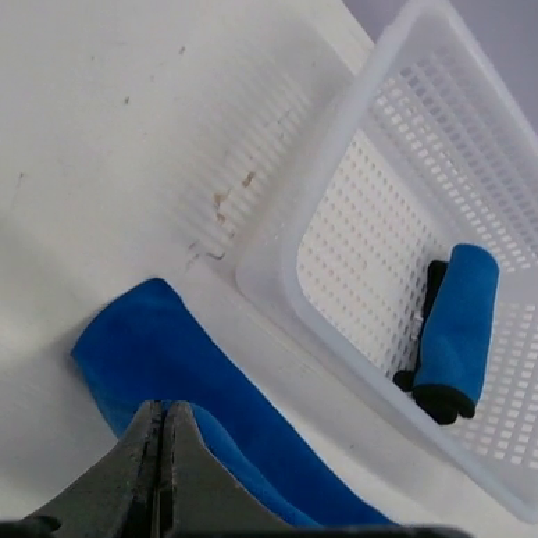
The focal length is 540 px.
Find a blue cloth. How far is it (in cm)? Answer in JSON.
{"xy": [456, 335], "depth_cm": 46.6}
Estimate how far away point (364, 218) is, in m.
0.471
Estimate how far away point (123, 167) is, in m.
0.354
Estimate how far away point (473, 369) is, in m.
0.458
